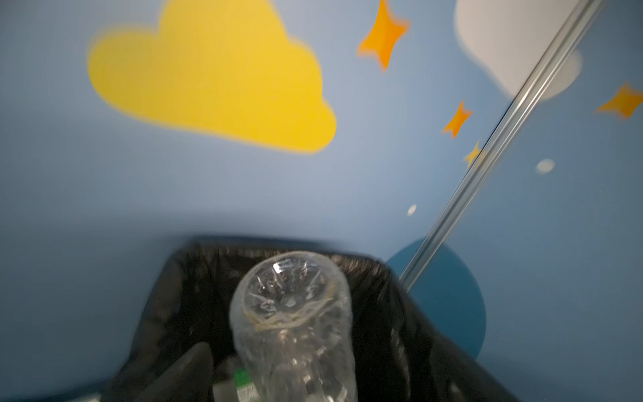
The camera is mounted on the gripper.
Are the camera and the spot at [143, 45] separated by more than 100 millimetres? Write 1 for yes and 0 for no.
1

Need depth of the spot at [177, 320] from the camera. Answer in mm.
199 millimetres.

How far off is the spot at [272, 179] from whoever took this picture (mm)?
Roughly 288 millimetres.

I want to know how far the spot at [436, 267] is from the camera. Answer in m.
Close to 0.666 metres.

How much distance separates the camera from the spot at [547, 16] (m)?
It's 0.372 metres away.

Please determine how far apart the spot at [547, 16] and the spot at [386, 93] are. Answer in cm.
Just about 33.2 centimetres.

